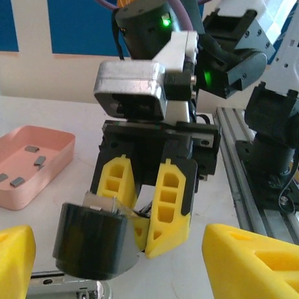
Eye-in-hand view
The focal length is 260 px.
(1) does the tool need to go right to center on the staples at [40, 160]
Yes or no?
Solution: no
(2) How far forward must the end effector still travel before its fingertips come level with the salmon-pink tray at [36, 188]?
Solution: 246 millimetres
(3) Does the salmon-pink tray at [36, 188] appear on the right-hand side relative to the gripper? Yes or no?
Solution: no
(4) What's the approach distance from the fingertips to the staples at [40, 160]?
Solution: 339 millimetres
